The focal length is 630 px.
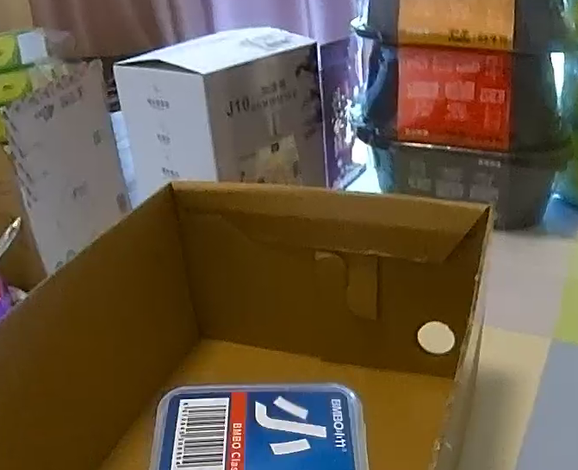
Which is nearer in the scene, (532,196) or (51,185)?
(532,196)

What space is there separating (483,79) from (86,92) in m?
0.99

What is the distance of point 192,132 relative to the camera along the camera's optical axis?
0.53 metres

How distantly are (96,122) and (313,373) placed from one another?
1.08m

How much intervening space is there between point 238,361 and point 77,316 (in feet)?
0.46

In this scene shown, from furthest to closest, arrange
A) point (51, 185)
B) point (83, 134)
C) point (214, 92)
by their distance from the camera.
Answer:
1. point (83, 134)
2. point (51, 185)
3. point (214, 92)

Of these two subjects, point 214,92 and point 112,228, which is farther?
point 214,92

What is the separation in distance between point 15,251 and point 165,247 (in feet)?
2.72

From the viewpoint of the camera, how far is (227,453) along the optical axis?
0.13 meters

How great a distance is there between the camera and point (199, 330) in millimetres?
474

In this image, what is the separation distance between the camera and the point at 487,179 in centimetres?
57.5

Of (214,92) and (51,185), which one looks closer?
(214,92)

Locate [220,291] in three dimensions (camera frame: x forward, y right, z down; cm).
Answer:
(45.1, -4.8, 4.0)

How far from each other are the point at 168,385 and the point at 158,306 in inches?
2.27

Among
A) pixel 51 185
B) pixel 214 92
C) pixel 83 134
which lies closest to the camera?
pixel 214 92

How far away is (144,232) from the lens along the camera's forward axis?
15.81 inches

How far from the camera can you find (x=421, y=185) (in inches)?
23.96

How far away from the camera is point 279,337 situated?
0.45 metres

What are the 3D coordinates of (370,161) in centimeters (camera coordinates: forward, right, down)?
(69.6, 8.8, -8.1)

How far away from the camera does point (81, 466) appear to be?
0.35 m

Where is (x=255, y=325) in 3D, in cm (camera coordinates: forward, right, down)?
(45.3, -2.4, 6.4)

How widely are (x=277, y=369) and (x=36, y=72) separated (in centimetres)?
113.4

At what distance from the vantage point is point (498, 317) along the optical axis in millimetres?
478
